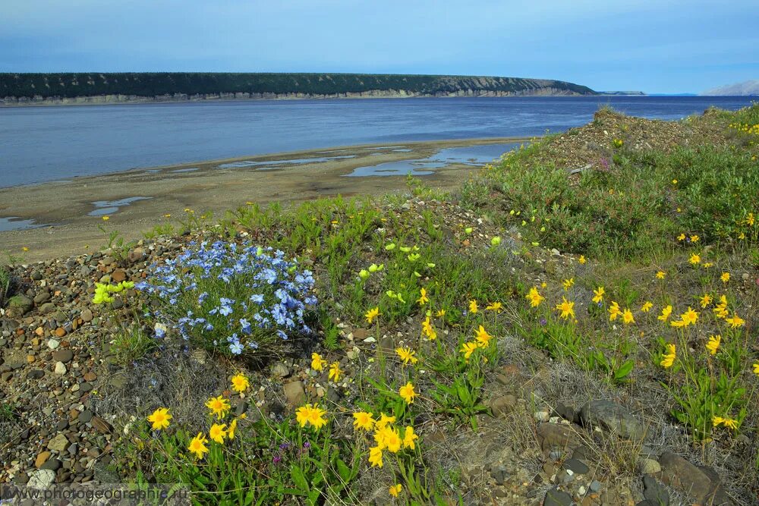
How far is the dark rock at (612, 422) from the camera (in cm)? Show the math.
Edge pixels: (580, 409), (645, 430)
Physical size: about 37.8 cm
Apparent size = sqrt((645 - 580)^2 + (430 - 409)^2) = 68 px
Focal length: about 490 px
Distance = focal length * physical size / apparent size = 490 * 37.8 / 68 = 272.4 cm
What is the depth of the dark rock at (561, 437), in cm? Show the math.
Edge pixels: (537, 439), (580, 436)
Physical size: about 22.9 cm
Apparent size = sqrt((580 - 537)^2 + (439 - 436)^2) = 43 px
Distance = focal length * physical size / apparent size = 490 * 22.9 / 43 = 261.0 cm
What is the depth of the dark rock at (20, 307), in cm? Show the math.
Edge pixels: (7, 306), (33, 306)
Physical size: about 20.8 cm
Apparent size = 33 - 7 = 26 px
Distance = focal length * physical size / apparent size = 490 * 20.8 / 26 = 392.0 cm
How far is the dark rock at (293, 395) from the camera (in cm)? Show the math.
Edge pixels: (295, 381), (295, 406)
Physical size: about 17.9 cm
Apparent size = 406 - 381 = 25 px
Distance = focal length * physical size / apparent size = 490 * 17.9 / 25 = 350.8 cm
